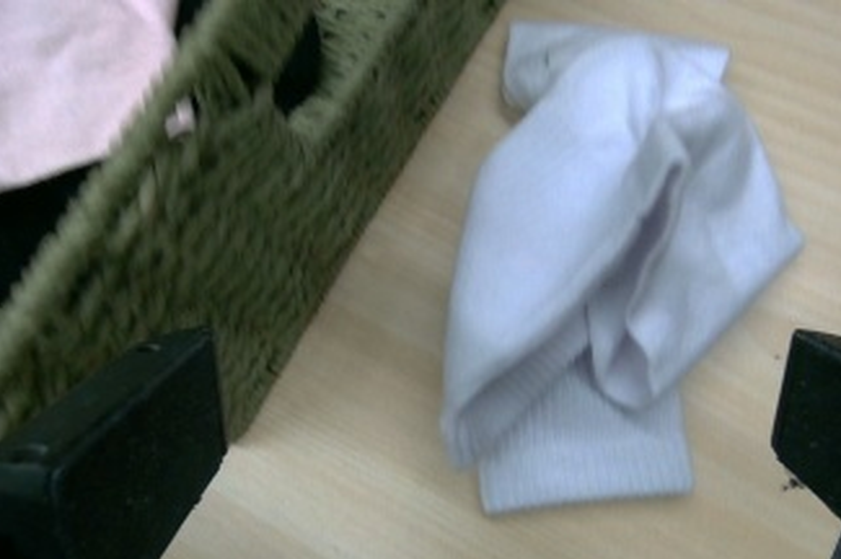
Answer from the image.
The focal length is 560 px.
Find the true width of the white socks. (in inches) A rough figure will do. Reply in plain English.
I'd say 4 inches.
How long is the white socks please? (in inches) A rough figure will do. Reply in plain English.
My estimate is 6 inches.
